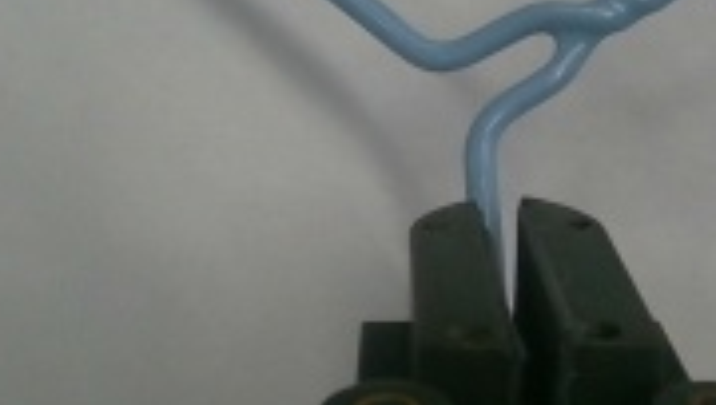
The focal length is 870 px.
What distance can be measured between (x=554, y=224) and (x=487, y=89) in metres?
0.046

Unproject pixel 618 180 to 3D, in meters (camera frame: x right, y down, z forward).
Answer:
(0.041, -0.003, 0.134)

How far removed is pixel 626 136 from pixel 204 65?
0.225 ft

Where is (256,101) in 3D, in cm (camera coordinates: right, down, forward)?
(-1.6, -1.6, 14.0)

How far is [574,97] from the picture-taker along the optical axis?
13.8 cm

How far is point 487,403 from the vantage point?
76 mm

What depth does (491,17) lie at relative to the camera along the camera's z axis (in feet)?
0.469

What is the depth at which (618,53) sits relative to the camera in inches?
5.53

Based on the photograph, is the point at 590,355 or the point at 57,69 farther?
the point at 57,69

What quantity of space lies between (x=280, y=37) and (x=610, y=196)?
5.9 cm

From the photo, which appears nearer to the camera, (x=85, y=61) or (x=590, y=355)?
(x=590, y=355)

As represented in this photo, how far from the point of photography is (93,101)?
0.464 feet

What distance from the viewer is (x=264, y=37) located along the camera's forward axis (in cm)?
14.4

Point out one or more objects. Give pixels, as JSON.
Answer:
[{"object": "thin wire", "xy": [479, 164]}]

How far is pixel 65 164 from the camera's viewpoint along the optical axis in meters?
0.138

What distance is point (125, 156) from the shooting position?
0.453 ft

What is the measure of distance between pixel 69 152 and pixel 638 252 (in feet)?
0.295
